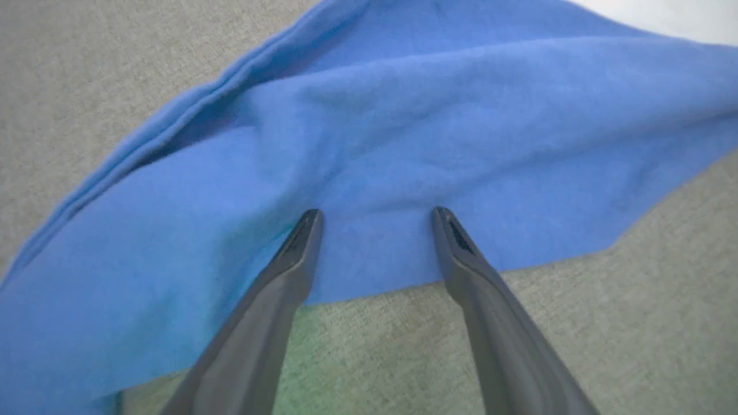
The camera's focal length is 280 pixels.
- Work out how far pixel (235, 42) is from pixel (264, 112). [inches] Digits only.
= 1.7
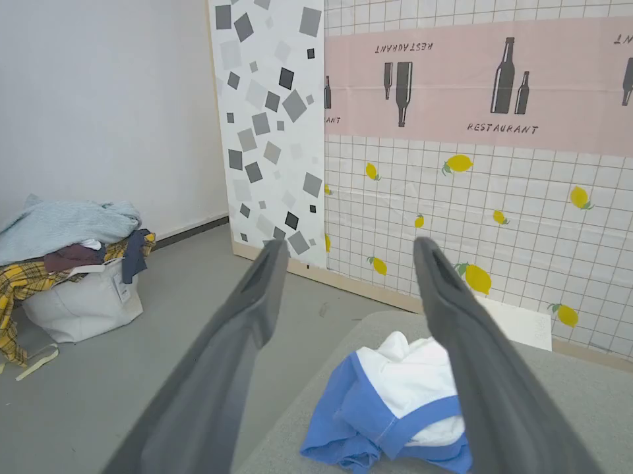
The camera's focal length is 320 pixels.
- Work out how far pixel (260, 413) is from pixel (192, 73). [inches] Digits only.
= 60.3
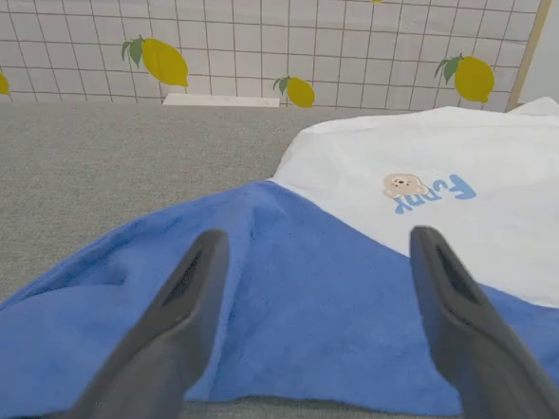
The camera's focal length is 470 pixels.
- Work out how far pixel (295, 280) is from pixel (284, 56). [inches] Digits only.
= 28.0
